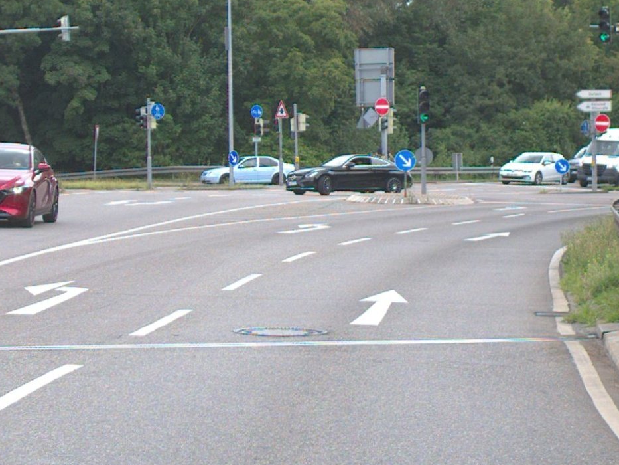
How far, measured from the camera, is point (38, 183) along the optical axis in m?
39.2

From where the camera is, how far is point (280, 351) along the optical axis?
17.0 m

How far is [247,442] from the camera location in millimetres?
11649

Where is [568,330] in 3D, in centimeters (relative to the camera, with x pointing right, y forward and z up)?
(221, 1959, -83)

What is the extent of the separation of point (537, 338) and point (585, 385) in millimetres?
3899

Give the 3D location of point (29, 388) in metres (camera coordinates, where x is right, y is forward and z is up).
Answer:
(-1.73, 13.99, -0.95)

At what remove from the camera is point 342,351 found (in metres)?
17.1

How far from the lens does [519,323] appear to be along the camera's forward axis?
67.2 feet

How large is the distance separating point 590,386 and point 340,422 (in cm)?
304

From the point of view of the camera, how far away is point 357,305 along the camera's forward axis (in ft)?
72.4

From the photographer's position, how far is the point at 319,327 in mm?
19311

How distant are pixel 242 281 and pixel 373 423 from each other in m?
12.5

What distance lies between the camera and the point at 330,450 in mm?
11428

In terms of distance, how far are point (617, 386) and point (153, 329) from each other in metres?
4.87

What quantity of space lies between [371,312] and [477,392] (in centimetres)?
657

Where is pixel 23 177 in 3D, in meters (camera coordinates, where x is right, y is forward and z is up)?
(-4.94, 39.14, 0.95)

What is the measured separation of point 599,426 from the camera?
12704mm

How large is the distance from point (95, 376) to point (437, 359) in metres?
3.18
